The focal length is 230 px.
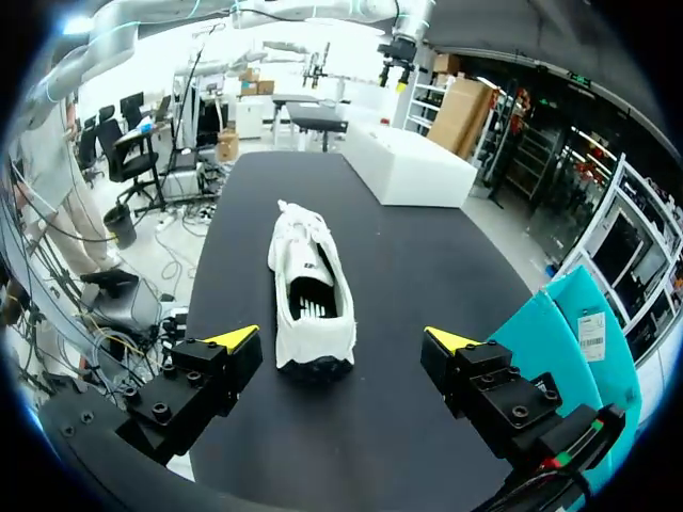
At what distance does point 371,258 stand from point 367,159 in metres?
0.344

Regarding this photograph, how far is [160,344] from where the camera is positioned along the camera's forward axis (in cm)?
69.3

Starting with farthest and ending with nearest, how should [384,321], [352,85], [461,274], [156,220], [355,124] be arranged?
[352,85] > [156,220] > [355,124] > [461,274] > [384,321]

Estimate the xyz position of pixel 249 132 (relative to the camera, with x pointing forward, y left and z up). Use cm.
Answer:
(313.7, 155.6, 196.8)

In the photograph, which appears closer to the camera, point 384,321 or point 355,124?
point 384,321

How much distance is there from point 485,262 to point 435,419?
389 millimetres

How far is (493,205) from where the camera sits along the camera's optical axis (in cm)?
298.7

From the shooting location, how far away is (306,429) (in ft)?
0.616

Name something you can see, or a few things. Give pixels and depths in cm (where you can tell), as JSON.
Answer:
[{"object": "teal box", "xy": [576, 331]}, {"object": "sneaker", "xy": [308, 292], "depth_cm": 28.1}]

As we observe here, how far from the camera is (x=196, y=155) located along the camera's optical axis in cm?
149.8

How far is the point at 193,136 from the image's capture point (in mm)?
1548

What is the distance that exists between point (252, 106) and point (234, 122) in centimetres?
68.6

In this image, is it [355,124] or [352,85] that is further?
[352,85]

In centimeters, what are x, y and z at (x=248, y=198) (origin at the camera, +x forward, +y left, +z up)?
(49.3, 22.6, 12.5)

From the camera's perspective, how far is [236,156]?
8.212 feet

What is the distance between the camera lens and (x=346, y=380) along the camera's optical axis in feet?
0.791

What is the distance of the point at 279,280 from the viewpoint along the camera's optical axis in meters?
0.245

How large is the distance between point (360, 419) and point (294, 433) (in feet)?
0.251
